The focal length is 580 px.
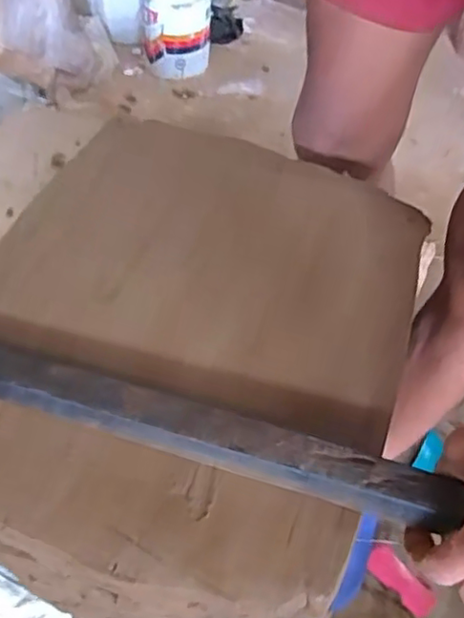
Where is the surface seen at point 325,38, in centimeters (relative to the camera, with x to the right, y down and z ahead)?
(8.1, -23.9, 58.7)

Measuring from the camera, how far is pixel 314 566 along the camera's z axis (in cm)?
33.3

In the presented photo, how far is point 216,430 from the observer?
0.36 m

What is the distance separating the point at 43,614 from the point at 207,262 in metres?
0.55

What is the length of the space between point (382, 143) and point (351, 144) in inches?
1.58

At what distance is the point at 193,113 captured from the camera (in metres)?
1.58

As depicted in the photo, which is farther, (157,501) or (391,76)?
(391,76)

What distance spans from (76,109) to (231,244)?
46.96 inches

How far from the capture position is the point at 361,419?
15.95 inches

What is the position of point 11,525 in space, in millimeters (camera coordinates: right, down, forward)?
(-139, 138, 337)

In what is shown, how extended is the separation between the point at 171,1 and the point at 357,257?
4.166ft

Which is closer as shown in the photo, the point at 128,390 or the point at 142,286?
the point at 128,390

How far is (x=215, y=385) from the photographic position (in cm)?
39.7

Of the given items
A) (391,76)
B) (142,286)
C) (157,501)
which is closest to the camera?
(157,501)

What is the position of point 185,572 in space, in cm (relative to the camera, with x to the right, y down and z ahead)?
(-2.8, 16.0, 32.6)

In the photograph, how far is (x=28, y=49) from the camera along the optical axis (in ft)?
4.69

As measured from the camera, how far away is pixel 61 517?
34.3 cm

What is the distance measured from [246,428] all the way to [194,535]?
0.07 meters

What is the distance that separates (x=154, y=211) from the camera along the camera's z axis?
0.51m

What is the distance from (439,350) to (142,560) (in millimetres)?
396

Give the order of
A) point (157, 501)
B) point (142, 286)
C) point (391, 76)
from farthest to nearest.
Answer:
point (391, 76)
point (142, 286)
point (157, 501)

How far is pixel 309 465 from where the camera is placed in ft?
1.14

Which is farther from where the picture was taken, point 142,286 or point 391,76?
point 391,76
